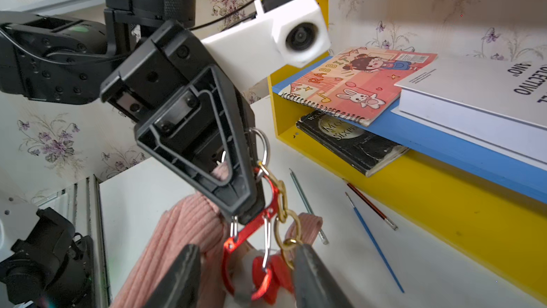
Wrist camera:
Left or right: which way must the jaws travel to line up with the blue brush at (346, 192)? right
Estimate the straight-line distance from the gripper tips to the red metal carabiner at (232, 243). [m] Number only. 0.01
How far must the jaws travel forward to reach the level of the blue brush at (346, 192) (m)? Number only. 0.28
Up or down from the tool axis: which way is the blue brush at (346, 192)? down
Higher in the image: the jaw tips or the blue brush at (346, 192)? the blue brush at (346, 192)
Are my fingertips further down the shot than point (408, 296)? no
